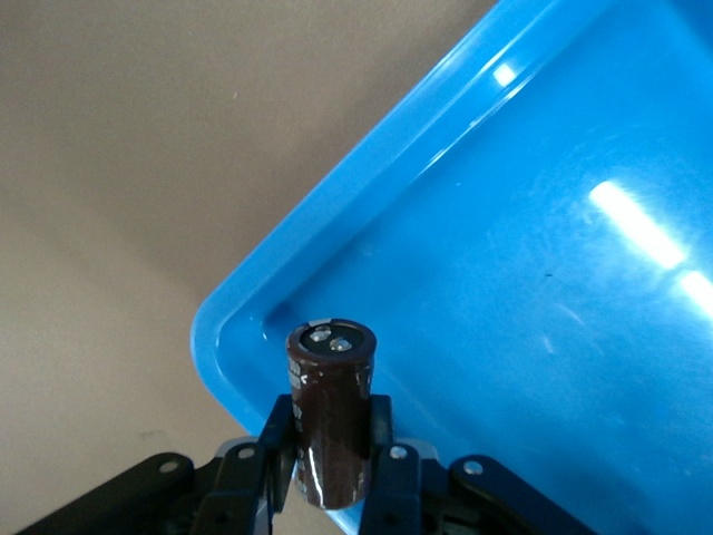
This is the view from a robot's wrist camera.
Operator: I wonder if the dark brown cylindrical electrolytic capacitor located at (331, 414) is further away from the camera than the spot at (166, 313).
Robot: Nope
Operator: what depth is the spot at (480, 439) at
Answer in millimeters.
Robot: 209 millimeters
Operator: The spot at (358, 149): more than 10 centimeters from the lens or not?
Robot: Yep
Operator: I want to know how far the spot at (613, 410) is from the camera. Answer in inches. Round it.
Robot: 7 inches
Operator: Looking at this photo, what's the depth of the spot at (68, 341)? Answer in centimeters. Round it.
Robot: 26 centimeters
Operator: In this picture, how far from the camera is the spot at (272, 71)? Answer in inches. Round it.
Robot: 7 inches
